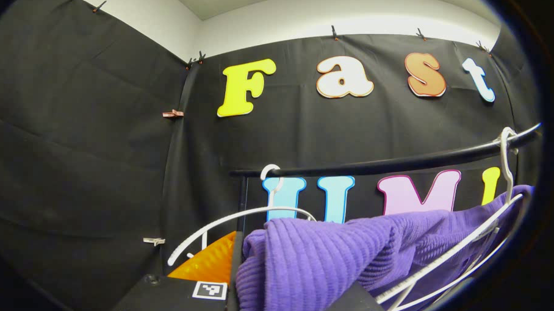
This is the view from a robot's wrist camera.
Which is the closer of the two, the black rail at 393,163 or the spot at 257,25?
black rail at 393,163
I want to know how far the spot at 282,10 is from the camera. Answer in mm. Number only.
1361
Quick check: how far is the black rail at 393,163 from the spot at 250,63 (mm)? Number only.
937
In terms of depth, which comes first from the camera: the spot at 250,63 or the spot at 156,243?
spot at 156,243
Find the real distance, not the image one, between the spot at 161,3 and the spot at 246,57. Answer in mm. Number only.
1397
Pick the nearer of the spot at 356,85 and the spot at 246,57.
spot at 356,85
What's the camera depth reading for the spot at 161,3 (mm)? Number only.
1075
